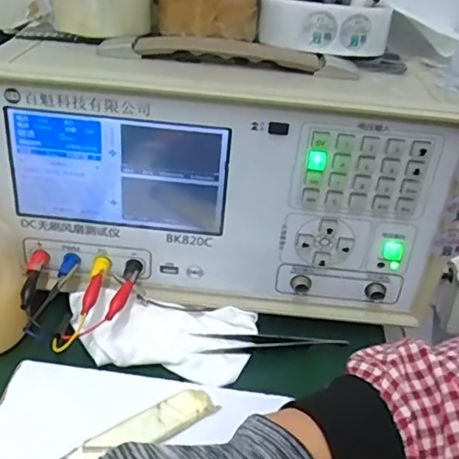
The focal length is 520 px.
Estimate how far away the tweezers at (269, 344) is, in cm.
40.6
